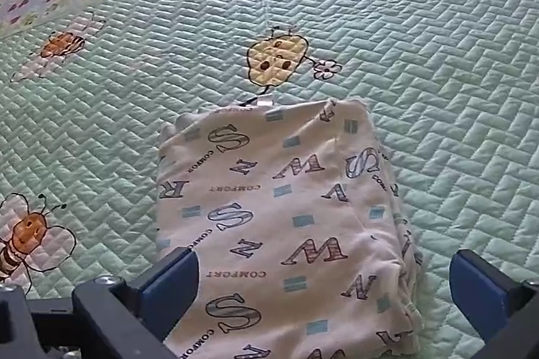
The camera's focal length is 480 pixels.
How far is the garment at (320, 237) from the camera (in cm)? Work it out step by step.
True span ≈ 17.5 cm
Edge pixels: (159, 248), (409, 232)
Span in pixels = sqrt((409 - 159)^2 + (248 - 232)^2) = 251 px
Distance = focal length * true span / span in pixels = 480 * 17.5 / 251 = 33.5 cm
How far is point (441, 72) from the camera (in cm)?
45.0
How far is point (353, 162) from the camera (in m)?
0.35
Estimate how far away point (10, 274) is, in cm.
35.7
